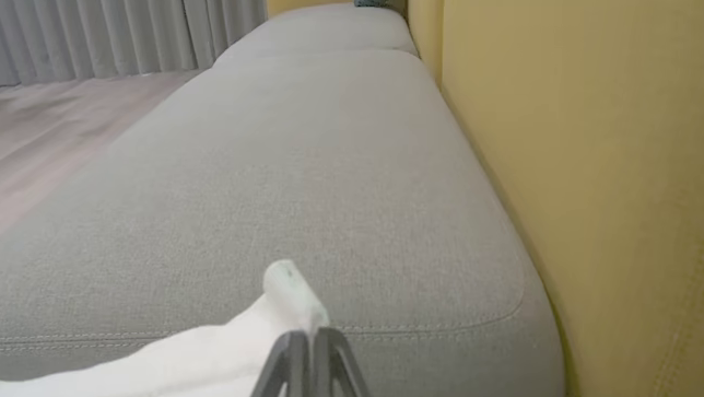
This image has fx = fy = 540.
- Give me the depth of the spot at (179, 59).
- ~347.5 cm
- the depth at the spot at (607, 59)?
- ~40.6 cm
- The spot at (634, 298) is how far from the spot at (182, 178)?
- ~44.4 cm
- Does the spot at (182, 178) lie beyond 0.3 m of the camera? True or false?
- true
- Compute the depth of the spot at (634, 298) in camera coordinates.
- ~36.2 cm
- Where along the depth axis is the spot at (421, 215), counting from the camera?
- ~50.4 cm
